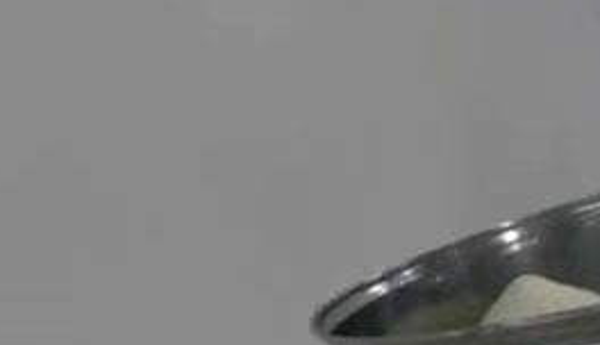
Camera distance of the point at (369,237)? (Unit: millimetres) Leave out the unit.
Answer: 688
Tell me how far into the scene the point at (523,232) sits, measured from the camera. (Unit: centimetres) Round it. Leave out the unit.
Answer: 47
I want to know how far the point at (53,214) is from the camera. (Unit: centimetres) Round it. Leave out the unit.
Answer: 62
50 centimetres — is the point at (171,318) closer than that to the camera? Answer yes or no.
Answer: no
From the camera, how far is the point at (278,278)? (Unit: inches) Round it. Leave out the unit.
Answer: 26
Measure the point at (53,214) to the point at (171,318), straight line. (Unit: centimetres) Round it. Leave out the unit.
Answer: 14
